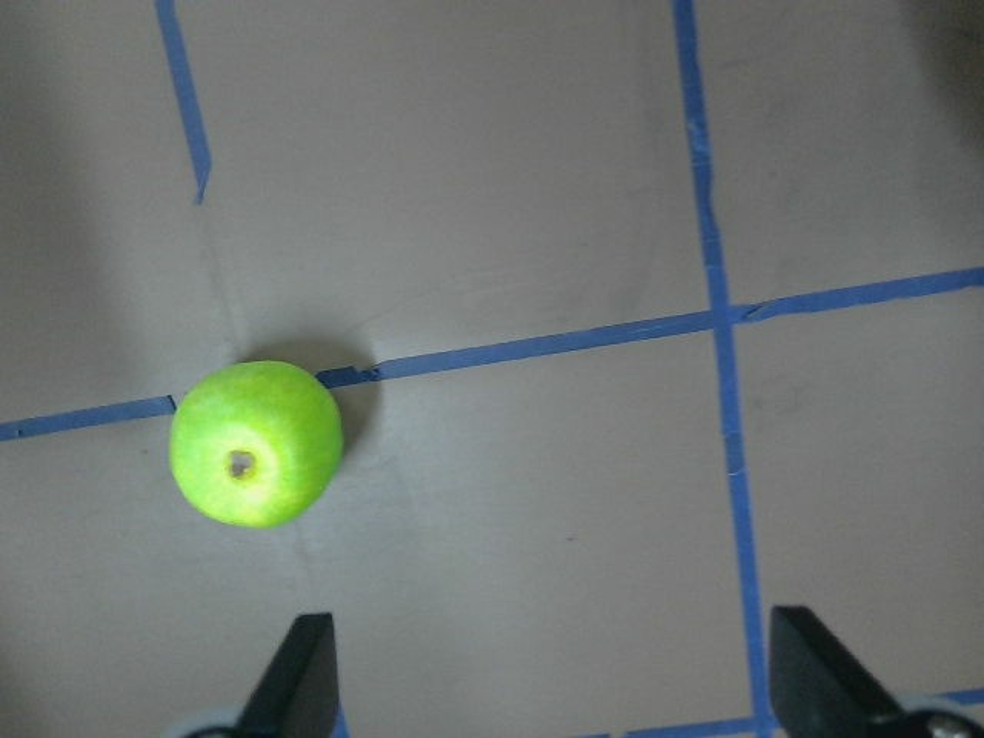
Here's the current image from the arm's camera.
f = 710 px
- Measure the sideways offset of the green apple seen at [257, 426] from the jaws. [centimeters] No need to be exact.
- left 12 centimeters
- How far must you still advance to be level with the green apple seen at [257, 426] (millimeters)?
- 160 millimeters
